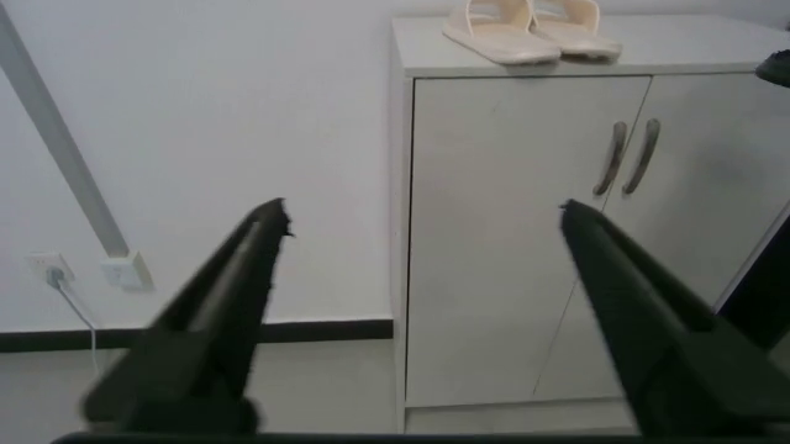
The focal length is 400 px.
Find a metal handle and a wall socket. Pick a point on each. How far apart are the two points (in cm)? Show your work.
Metal handle: at (654, 125), depth: about 48.7 cm
Wall socket: at (42, 260), depth: about 90.3 cm
Gap across the image: about 113.7 cm
Depth gap = 90.3 - 48.7 = 41.6 cm
Straight-line distance = sqrt(gap across the image^2 + depth gap^2) = sqrt(113.7^2 + 41.6^2) = 121.1 cm
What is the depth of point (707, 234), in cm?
60.6
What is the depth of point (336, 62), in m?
0.719
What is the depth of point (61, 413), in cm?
96.1
